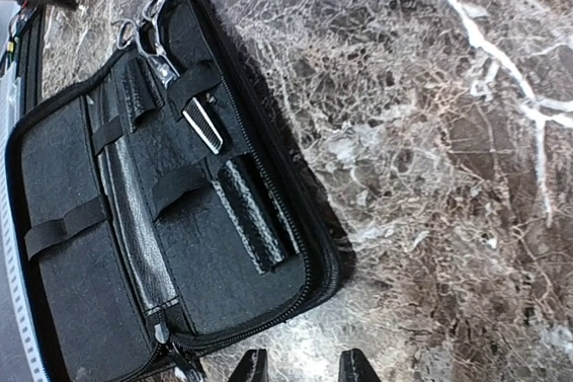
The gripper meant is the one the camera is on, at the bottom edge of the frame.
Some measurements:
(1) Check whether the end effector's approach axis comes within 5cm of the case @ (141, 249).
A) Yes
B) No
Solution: B
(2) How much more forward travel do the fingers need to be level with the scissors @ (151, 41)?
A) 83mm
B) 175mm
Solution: B
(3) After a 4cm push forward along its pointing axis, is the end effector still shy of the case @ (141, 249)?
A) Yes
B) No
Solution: A
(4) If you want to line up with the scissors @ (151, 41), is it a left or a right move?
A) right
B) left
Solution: B
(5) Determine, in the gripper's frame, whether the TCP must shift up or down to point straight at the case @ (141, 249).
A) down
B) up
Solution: A
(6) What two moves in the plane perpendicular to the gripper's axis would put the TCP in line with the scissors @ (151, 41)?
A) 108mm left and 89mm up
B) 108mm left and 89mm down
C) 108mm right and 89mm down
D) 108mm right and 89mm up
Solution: A
